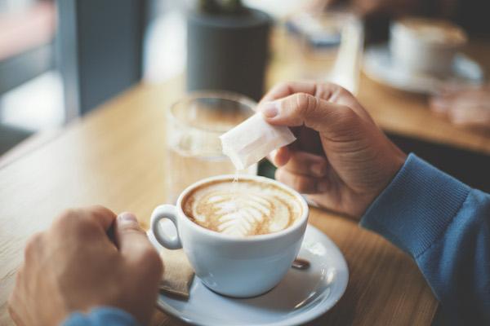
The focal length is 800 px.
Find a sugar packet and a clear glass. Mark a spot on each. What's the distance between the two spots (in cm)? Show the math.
Sugar packet: at (254, 141), depth ≈ 59.4 cm
Clear glass: at (201, 138), depth ≈ 68.0 cm
Gap in the image plane ≈ 4.4 cm
Depth gap = 68.0 - 59.4 = 8.6 cm
Straight-line distance = sqrt(gap in the image plane^2 + depth gap^2) = sqrt(4.4^2 + 8.6^2) = 9.7 cm
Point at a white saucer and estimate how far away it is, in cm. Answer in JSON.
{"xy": [415, 81], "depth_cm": 93.5}
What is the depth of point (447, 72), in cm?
94.3
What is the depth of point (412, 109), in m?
0.907
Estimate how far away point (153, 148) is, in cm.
77.8
